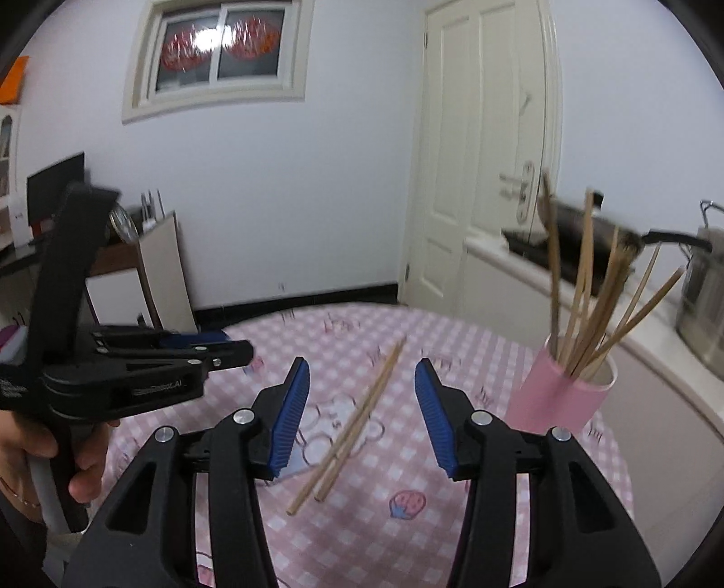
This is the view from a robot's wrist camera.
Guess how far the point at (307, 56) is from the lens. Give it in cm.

109 cm

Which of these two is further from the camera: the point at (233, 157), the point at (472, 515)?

The point at (233, 157)

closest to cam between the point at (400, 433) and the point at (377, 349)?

The point at (400, 433)

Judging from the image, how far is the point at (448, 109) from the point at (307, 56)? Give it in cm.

82 cm

